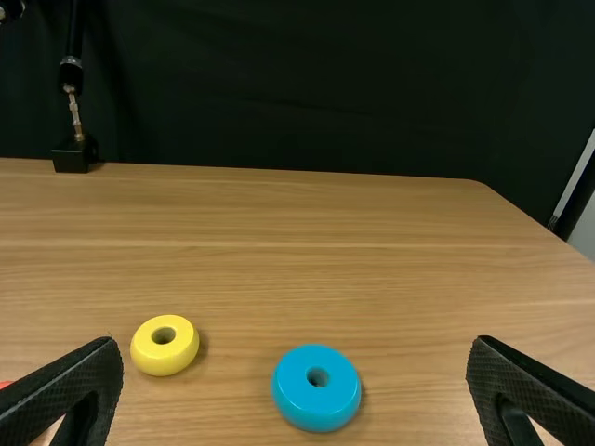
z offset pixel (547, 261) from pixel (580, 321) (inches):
3.7
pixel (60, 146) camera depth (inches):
21.4
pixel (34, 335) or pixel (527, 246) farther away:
pixel (527, 246)
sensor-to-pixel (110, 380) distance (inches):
3.5
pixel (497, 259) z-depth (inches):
17.5
